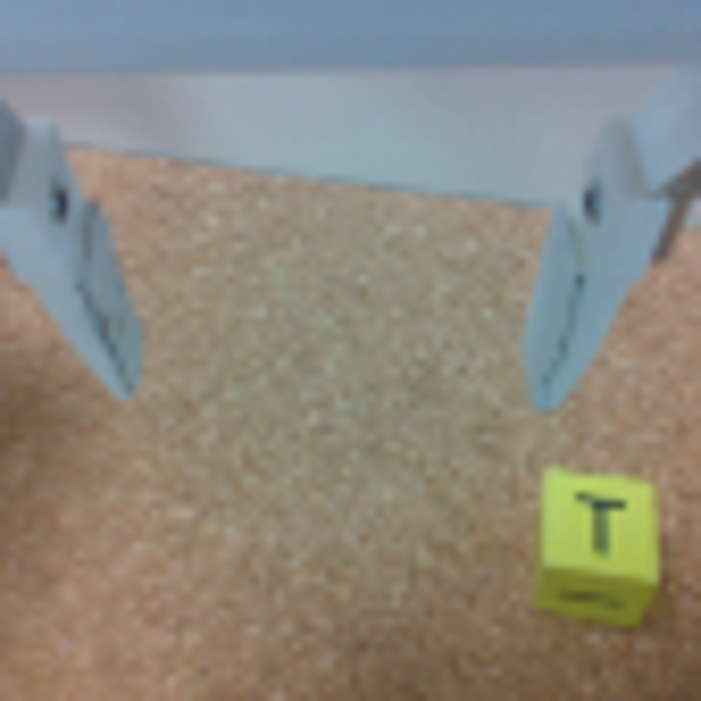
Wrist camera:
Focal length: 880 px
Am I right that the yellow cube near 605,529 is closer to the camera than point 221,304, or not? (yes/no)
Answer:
yes
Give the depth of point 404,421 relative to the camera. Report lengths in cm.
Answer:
34.7 cm
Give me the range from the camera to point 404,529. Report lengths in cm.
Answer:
31.8 cm
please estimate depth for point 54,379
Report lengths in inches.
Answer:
14.2 in
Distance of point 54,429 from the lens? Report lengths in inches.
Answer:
13.6 in
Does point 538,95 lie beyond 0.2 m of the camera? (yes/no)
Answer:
yes
